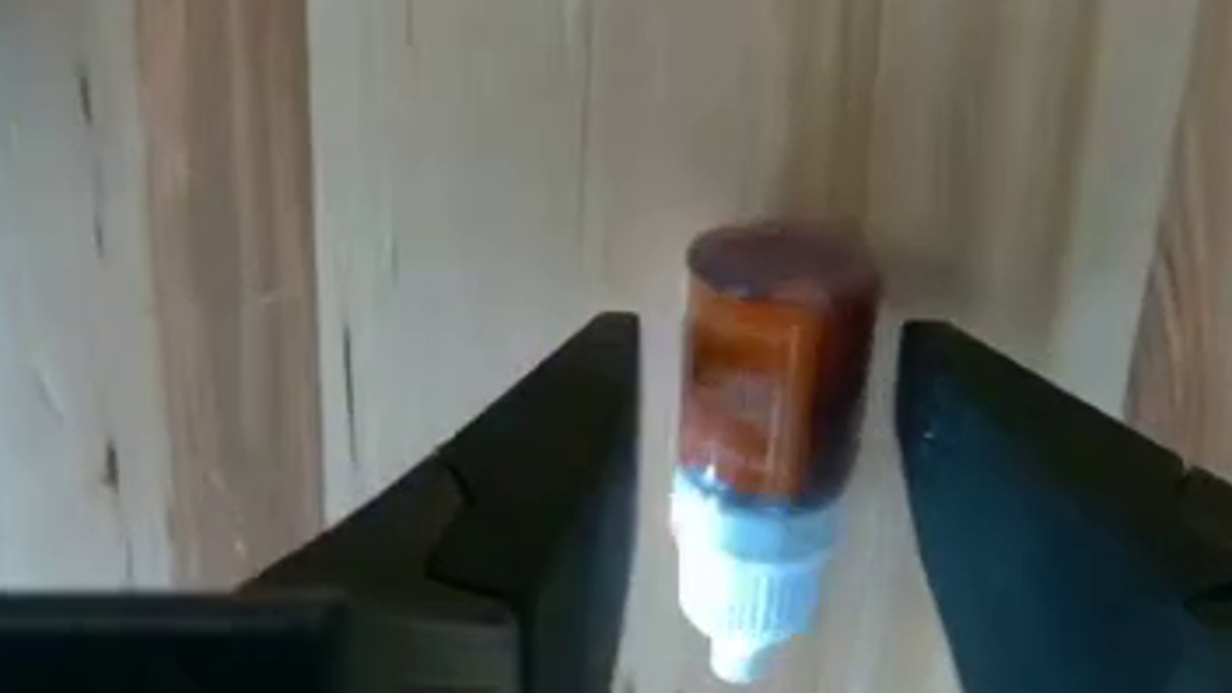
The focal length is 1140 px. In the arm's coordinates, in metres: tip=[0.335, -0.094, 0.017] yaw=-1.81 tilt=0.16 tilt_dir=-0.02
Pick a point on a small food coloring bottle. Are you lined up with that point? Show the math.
Small food coloring bottle: pixel (775, 404)
Spot straight below the gripper: (791, 380)
Error right in the image ≈ -0.001 m
Error up in the image ≈ 0.000 m
Image right, in the arm's axes = (cos(yaw), sin(yaw)) = (cos(-1.81), sin(-1.81)) = (-0.237, -0.972)
Image up, in the arm's axes = (-sin(yaw), cos(yaw)) = (0.972, -0.237)
Move = error right · image right + error up · image up = -0.001 · (-0.237, -0.972) + 0.000 · (0.972, -0.237) = (0.000, 0.001) m
Target = tip + move = (0.335, -0.094) + (0.000, 0.001) = (0.335, -0.093) m
Distance to move = √(0.000² + 0.001²) = 0.001 m
Lined up (within 0.02 m)? 0.001 < 0.02, so yes
